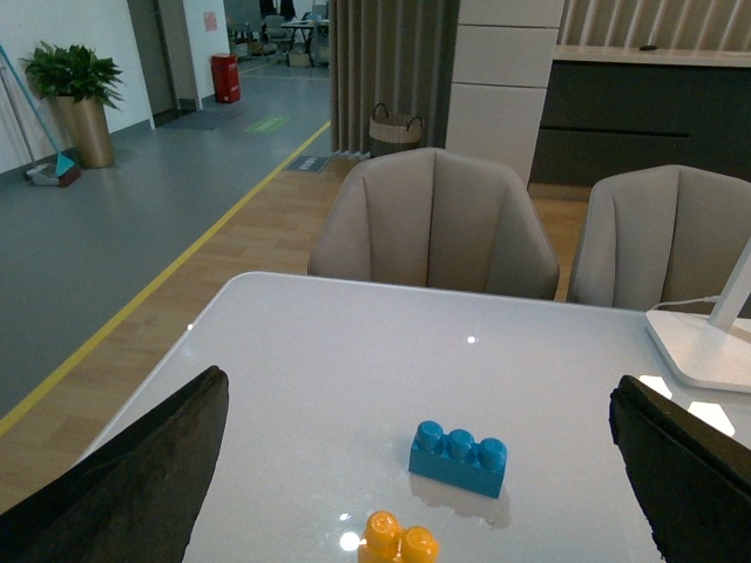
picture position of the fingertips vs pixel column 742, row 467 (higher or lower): higher
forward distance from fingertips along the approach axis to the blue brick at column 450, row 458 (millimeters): 235
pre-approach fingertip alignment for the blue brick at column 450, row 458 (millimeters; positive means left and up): [-65, -303]
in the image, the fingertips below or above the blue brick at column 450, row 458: above
